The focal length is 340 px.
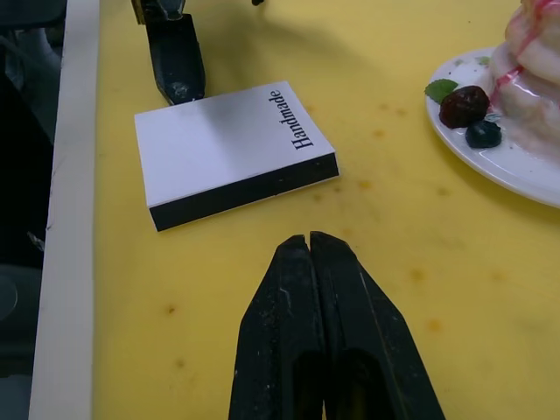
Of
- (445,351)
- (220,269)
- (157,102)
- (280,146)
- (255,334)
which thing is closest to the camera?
(255,334)

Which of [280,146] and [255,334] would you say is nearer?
[255,334]

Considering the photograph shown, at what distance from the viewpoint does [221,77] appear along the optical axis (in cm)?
21.3

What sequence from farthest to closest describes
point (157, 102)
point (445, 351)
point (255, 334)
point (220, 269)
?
point (157, 102), point (220, 269), point (445, 351), point (255, 334)

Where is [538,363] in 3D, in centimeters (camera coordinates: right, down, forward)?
(8.4, 5.1, 10.9)

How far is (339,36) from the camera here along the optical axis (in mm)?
238

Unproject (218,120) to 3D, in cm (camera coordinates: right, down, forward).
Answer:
(-3.2, -4.5, 17.4)

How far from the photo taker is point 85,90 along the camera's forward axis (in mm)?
225

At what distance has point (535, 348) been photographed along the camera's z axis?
11.2 centimetres

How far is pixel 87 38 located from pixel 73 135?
12.0 cm

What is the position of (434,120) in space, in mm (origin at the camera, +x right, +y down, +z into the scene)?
(75, -43, 165)

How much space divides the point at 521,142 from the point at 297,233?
10.4cm

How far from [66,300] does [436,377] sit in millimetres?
143

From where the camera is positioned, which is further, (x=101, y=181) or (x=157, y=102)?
(x=157, y=102)

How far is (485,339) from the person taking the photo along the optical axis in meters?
0.12

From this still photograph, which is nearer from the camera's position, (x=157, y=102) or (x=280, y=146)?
(x=280, y=146)

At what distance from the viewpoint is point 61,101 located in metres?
0.22

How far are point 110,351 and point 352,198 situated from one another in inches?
4.48

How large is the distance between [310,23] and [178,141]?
0.15 meters

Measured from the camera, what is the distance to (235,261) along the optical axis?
5.42 inches

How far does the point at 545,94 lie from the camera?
5.16 inches

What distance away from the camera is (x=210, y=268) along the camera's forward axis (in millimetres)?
136

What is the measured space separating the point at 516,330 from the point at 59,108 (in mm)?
272
